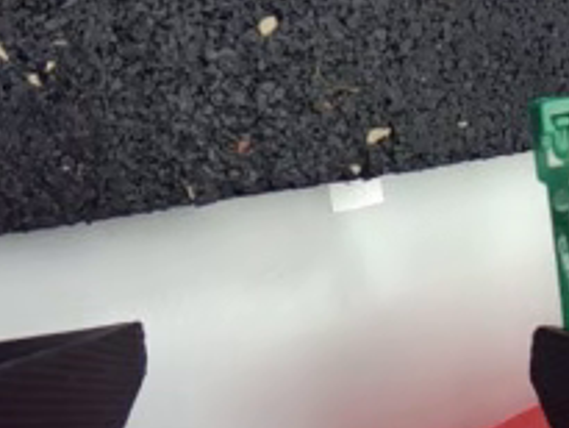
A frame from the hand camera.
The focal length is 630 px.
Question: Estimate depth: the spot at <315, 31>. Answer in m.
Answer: 0.148 m

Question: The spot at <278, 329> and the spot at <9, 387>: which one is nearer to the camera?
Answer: the spot at <9, 387>

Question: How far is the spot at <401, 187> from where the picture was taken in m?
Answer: 0.170 m

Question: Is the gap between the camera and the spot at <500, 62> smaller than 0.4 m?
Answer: yes

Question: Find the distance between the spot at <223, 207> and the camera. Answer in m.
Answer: 0.159 m

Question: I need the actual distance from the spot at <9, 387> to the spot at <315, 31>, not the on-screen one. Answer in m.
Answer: 0.111 m

